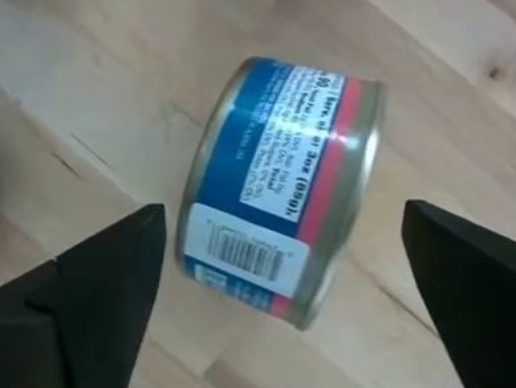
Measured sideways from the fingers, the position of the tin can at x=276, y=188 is 0.5 cm to the left.
